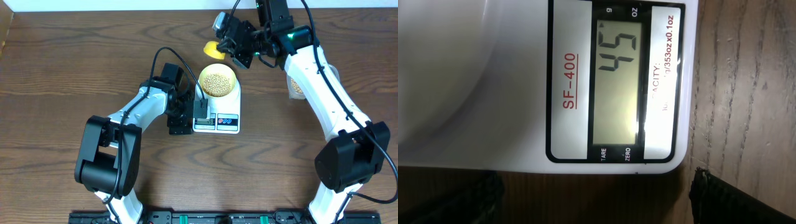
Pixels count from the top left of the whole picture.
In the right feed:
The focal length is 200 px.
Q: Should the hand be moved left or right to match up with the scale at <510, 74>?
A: From what I can see, left.
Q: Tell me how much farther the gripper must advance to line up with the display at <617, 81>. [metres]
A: 0.013 metres from the fingertips.
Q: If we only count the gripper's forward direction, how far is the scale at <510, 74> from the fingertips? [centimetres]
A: About 1.3 centimetres, forward only.
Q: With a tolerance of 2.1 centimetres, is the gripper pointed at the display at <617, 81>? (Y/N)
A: N
